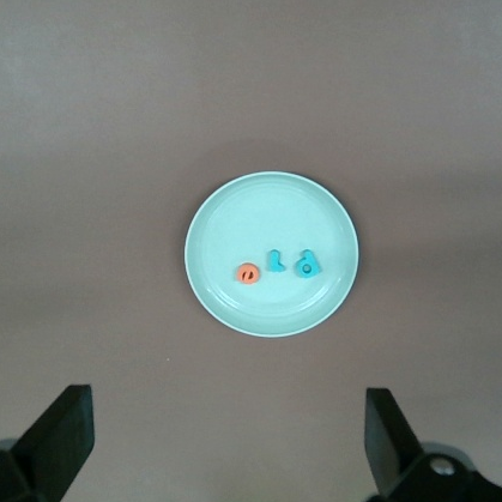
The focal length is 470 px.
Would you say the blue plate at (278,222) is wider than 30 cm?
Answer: No
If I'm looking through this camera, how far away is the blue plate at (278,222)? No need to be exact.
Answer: 54 cm
